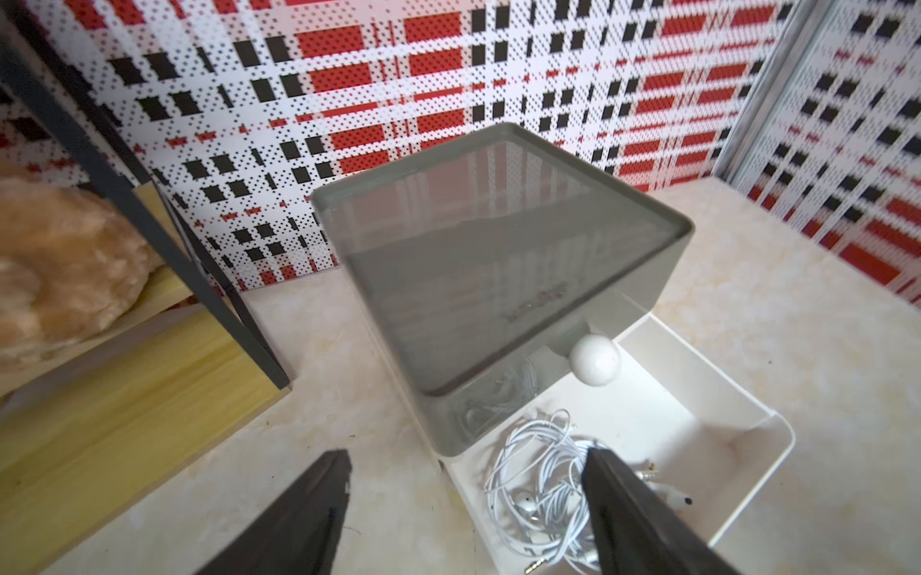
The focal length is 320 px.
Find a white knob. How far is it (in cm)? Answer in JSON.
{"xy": [593, 356], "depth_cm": 18.1}
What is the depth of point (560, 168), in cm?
27.2
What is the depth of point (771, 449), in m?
0.207
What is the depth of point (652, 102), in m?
0.531
